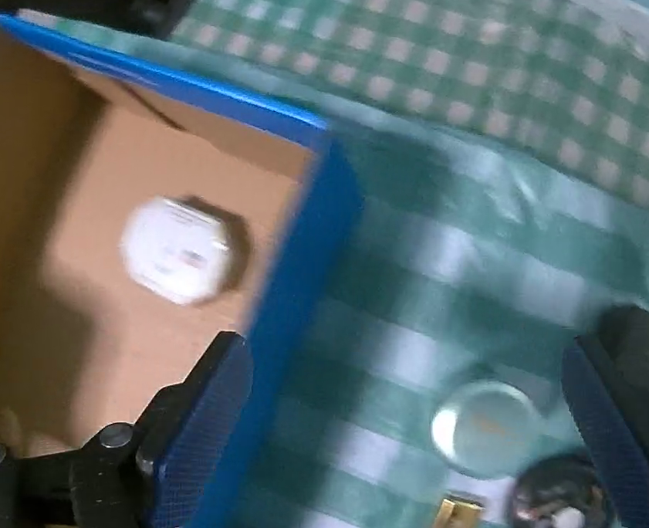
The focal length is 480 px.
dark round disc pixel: <562, 506>
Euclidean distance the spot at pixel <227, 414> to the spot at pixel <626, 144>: 0.649 meters.
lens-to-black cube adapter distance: No black cube adapter visible.
